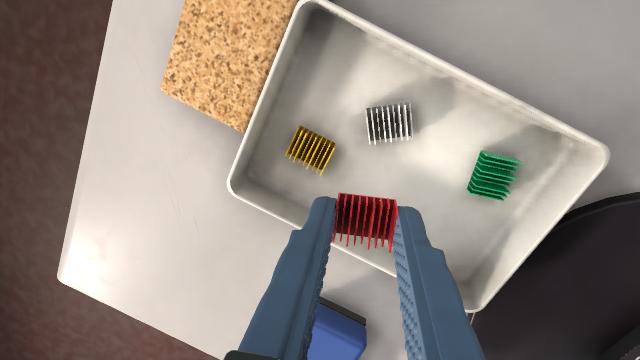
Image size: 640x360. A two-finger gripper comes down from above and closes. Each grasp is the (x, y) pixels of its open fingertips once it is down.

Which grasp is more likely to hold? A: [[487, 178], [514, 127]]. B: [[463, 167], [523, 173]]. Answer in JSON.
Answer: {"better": "B", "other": "finger_hits_object"}

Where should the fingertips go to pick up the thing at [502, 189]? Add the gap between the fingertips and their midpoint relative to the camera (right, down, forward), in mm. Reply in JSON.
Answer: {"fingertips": [[479, 203], [505, 143]], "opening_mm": 44, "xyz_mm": [113, -4, 221]}

